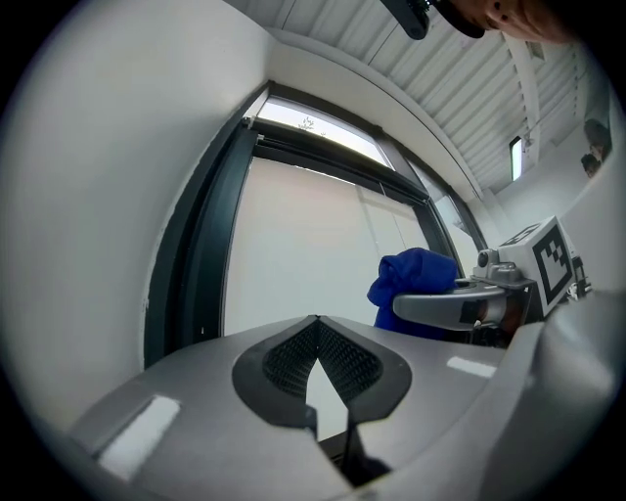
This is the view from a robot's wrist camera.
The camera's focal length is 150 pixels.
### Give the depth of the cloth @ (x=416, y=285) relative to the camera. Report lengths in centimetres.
About 11.2 centimetres.

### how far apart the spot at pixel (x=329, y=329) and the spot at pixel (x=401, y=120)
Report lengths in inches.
65.2 inches

